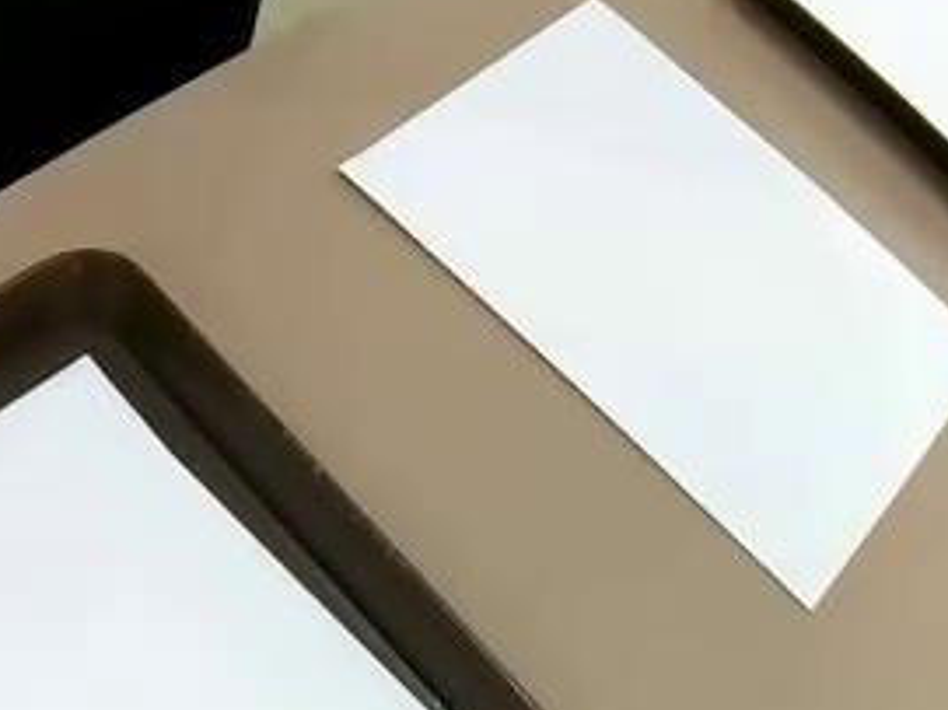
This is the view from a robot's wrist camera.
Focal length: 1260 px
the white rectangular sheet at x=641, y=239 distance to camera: 60 cm
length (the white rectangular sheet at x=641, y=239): 29 cm
